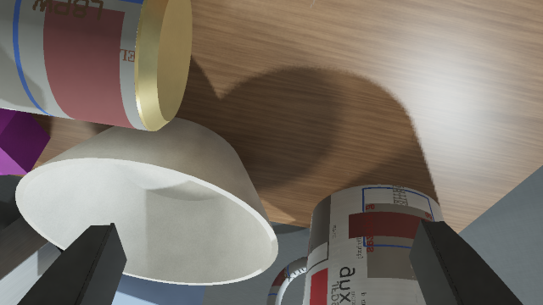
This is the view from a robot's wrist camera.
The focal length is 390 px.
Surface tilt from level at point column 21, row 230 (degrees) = 90
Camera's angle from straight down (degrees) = 51
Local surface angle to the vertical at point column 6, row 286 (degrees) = 31
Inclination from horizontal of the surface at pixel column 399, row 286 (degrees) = 87
